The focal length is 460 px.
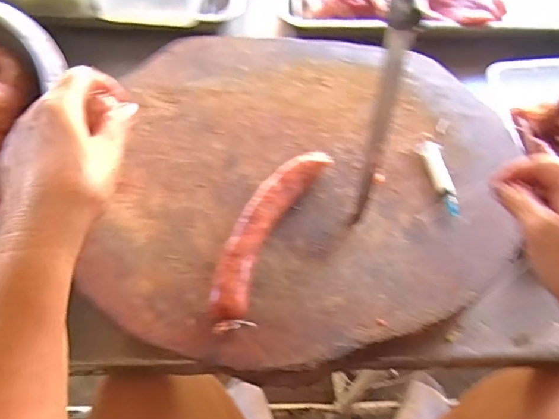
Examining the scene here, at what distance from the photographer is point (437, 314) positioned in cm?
38.5

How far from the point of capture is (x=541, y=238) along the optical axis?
30.8cm

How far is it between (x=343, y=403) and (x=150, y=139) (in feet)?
2.15

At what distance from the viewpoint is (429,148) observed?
462 millimetres

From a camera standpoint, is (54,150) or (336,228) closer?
(54,150)

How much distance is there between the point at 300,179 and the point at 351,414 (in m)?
0.62

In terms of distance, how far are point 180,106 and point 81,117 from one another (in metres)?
0.21

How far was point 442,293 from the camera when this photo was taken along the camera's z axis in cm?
39.8

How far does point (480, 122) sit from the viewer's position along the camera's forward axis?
495mm

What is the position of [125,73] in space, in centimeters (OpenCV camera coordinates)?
(-17.5, -15.4, 52.8)

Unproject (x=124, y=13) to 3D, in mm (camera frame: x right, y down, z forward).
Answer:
(-205, -260, 618)

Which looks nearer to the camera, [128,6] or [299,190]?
[299,190]

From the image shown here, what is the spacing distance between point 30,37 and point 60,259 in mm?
362

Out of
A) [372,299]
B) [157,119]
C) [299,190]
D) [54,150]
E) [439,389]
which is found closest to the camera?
[54,150]

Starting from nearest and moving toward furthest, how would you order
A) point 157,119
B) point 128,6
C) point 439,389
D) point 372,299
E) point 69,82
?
point 69,82
point 372,299
point 157,119
point 128,6
point 439,389

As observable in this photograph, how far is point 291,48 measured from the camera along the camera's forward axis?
1.838ft

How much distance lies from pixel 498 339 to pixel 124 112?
422mm

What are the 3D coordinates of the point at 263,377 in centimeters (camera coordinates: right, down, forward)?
(-1.3, 13.6, 36.7)

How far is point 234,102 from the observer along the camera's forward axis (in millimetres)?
508

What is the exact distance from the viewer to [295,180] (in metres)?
0.43

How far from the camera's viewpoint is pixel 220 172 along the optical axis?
0.46 metres

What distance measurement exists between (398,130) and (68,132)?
32.0 cm
